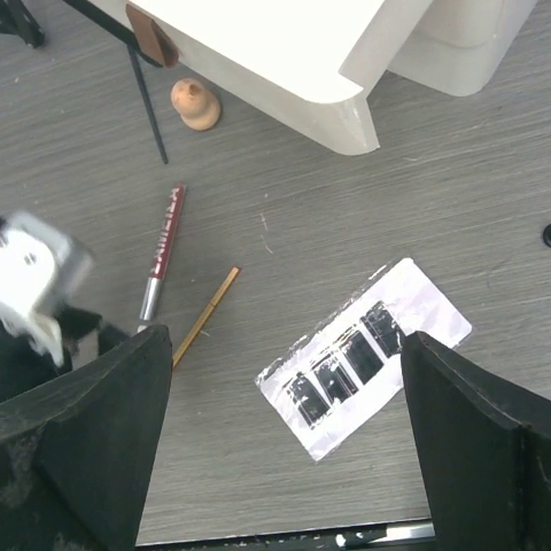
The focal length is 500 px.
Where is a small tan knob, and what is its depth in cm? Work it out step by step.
Location: (194, 100)
Endpoints: (175, 84), (215, 124)
Size in the image = √((215 − 175)² + (124 − 84)²) = 57 px
Real size ≈ 5.1 cm
Depth = focal length × real size / size in the image = 500 × 5.1 / 57 = 44.7 cm
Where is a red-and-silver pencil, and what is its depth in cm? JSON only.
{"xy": [167, 235], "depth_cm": 46.1}
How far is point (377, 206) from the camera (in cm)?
42.9
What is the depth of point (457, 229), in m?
0.41
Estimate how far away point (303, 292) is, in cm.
43.5
